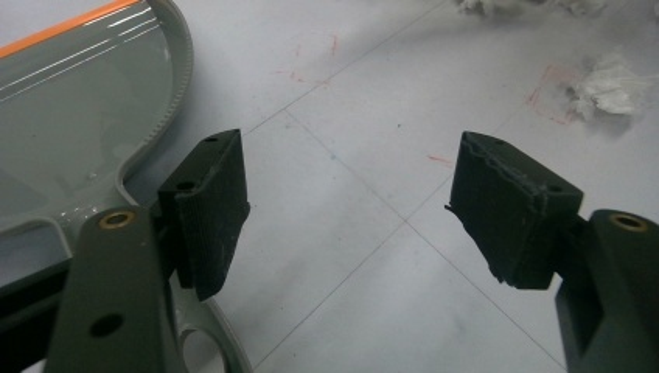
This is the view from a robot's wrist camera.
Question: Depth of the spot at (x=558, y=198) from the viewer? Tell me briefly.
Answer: The depth is 0.072 m.

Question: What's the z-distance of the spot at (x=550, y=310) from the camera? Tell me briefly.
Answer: Estimated at 0.148 m.

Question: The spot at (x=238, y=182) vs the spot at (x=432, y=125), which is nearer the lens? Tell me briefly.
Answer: The spot at (x=238, y=182).

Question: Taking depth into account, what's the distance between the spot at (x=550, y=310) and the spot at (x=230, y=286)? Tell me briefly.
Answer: 0.141 m or so.

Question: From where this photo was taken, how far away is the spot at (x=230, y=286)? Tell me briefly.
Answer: It's 0.146 m away.

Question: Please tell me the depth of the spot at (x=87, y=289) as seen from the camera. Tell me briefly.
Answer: I'd say 0.059 m.

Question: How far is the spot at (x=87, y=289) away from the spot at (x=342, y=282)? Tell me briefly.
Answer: They're about 0.106 m apart.

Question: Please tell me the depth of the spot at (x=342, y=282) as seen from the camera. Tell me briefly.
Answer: The spot at (x=342, y=282) sits about 0.149 m away.

